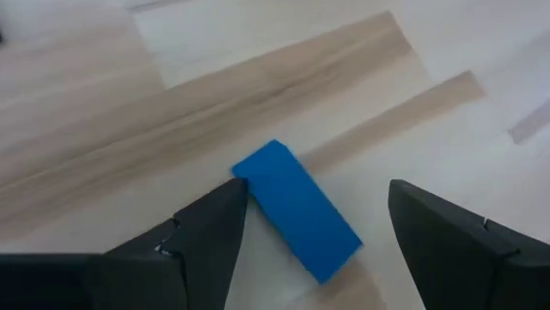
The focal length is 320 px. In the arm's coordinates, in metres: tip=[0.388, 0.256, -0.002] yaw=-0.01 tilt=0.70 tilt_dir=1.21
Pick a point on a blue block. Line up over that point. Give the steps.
Blue block: pixel (297, 209)
Going straight down, the gripper lands at: (311, 192)
Offset right in the picture ~ -0.005 m
Offset up in the picture ~ -0.006 m
Picture right, in the arm's axes = (cos(yaw), sin(yaw)) = (cos(-0.01), sin(-0.01)) = (1.000, -0.010)
Picture up, in the arm's axes = (-sin(yaw), cos(yaw)) = (0.010, 1.000)
Move = offset right * picture right + offset up * picture up = -0.005 * (1.000, -0.010) + (-0.006) * (0.010, 1.000) = (-0.005, -0.006) m
Goal = tip + move = (0.388, 0.256) + (-0.005, -0.006) = (0.383, 0.250) m
Distance to move = sqrt((-0.005)**2 + (-0.006)**2) = 0.008 m
Lined up already (within 0.02 m)? 0.008 < 0.02, so yes
